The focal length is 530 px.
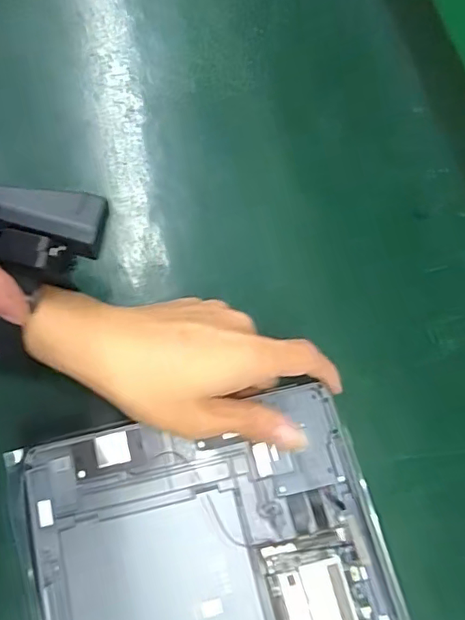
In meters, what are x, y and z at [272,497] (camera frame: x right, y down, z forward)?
(0.016, 0.092, 0.299)

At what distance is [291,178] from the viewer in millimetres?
366

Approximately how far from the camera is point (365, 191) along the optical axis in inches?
14.73

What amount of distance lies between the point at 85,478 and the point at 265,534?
9.5cm

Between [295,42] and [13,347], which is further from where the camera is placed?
[295,42]

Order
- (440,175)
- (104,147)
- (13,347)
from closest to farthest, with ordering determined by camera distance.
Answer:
(13,347) → (104,147) → (440,175)

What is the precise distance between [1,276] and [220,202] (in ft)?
0.628

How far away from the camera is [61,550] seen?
0.274 meters

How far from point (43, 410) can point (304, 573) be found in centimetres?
16.3

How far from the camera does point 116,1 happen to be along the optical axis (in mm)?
376

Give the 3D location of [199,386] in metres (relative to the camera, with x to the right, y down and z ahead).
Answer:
(-0.018, 0.033, 0.258)

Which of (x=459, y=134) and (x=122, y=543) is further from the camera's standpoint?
(x=459, y=134)

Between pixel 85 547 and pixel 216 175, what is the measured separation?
236 mm

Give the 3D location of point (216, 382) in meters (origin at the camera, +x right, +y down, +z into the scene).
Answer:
(-0.010, 0.032, 0.261)

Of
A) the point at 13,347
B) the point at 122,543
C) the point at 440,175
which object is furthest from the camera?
the point at 440,175

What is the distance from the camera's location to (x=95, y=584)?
0.904 ft

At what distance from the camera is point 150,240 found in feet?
1.119

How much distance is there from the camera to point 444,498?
345 mm

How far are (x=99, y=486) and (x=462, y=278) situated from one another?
0.258 m

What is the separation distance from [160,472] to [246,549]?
5.5cm

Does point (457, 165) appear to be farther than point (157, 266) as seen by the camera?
Yes

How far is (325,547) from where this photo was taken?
298 millimetres

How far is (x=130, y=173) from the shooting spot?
0.348 meters
